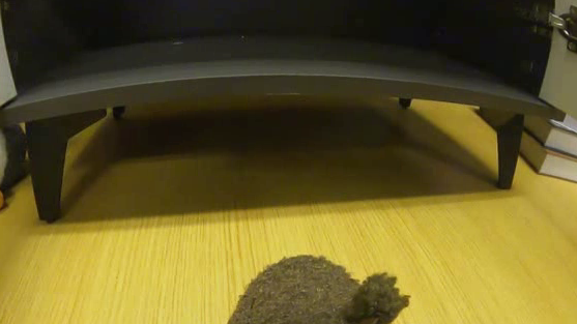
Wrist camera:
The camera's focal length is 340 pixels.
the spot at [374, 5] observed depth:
15.8 inches
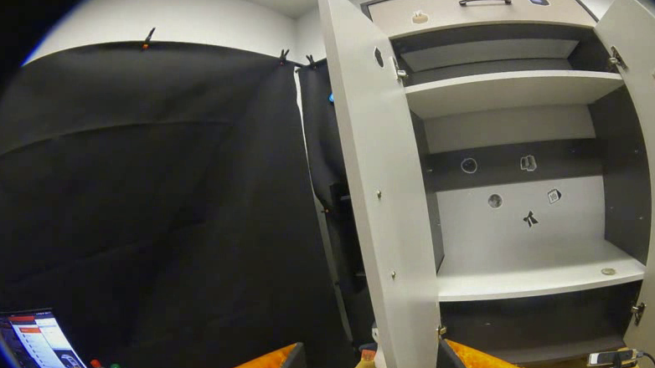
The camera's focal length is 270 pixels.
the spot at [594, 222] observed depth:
16.7 inches
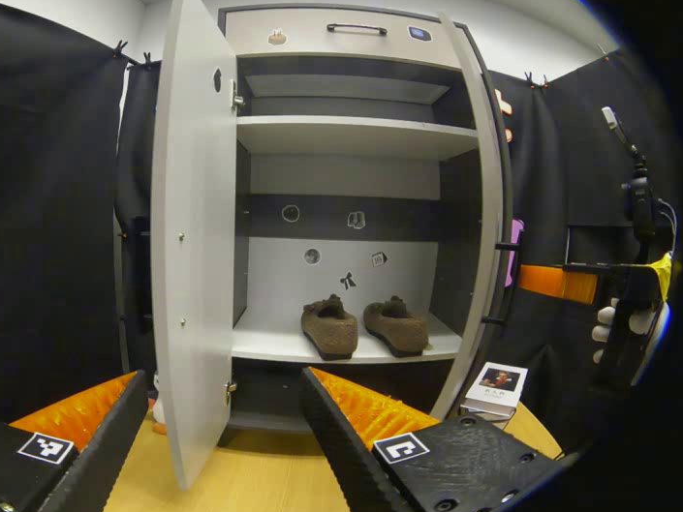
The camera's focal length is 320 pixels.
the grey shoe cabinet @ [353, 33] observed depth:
16.7 inches
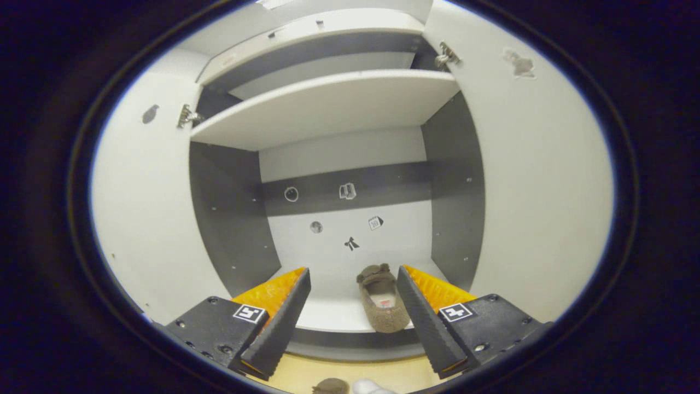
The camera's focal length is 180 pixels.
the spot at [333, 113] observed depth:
11.5 inches
